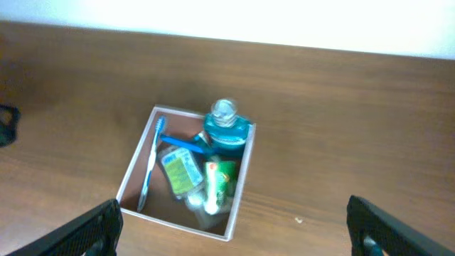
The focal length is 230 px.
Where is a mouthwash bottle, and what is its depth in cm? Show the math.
Location: (226, 126)
Edge pixels: (204, 121), (247, 132)
Size in the image = sqrt((247 - 204)**2 + (132 - 121)**2) = 44 px
Real size ~ 7.2 cm
Distance from the camera = focal length * real size / size in the image = 230 * 7.2 / 44 = 37.6 cm
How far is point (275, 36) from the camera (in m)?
0.587
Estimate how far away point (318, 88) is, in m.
0.538
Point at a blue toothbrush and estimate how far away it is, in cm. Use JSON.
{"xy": [160, 125], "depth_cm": 44.9}
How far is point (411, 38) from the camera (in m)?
0.509
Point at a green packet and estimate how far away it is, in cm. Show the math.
Location: (220, 170)
Edge pixels: (220, 213), (221, 161)
Size in the image = sqrt((221 - 220)**2 + (213 - 161)**2) = 52 px
Real size ~ 8.8 cm
Distance from the camera = focal length * real size / size in the image = 230 * 8.8 / 52 = 38.9 cm
